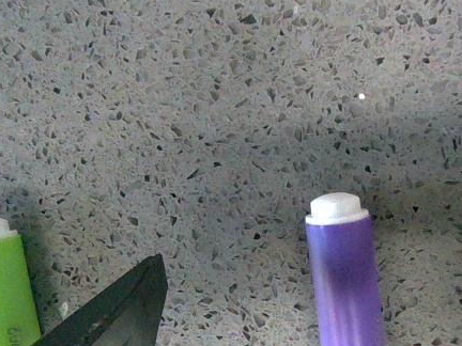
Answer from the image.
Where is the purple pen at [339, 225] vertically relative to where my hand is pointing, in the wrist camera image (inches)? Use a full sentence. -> The up/down offset of the purple pen at [339, 225] from the tool axis, in the end effector's frame, is 0.5 inches up.
